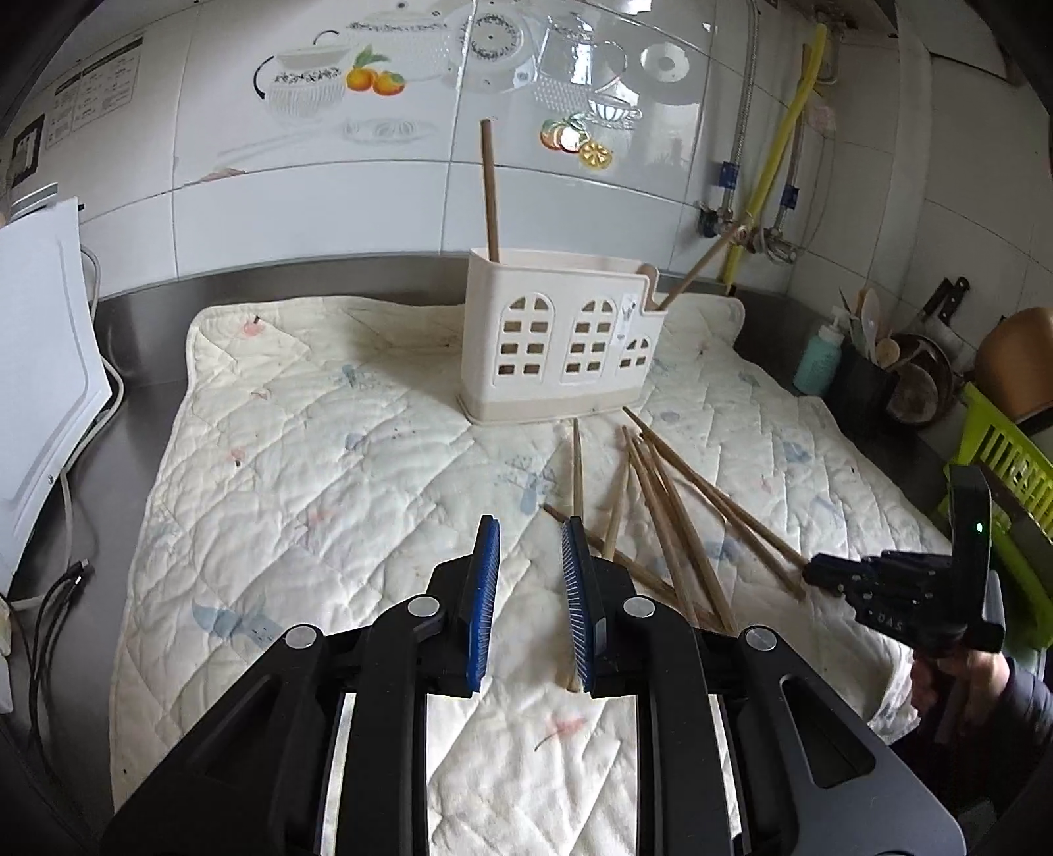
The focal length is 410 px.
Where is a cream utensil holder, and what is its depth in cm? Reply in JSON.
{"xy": [560, 343], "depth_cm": 33.4}
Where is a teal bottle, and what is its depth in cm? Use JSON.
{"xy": [820, 355], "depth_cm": 53.1}
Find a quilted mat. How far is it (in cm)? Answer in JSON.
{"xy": [316, 475], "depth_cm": 26.9}
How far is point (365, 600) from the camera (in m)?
0.198
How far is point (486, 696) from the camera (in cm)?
16.6
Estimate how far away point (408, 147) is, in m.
0.345
